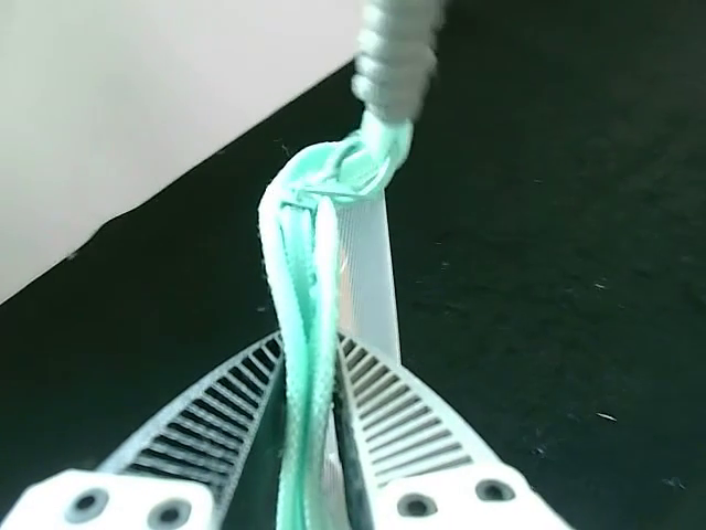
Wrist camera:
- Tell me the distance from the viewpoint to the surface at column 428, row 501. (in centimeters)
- 7.5 cm.
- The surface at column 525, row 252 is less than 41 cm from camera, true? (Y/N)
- Y.
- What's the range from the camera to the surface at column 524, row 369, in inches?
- 11.3 in.
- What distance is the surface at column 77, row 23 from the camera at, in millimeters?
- 395 mm.
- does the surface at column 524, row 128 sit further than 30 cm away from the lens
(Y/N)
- Y.
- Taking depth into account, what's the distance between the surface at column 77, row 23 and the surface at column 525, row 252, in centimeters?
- 38.4 cm.
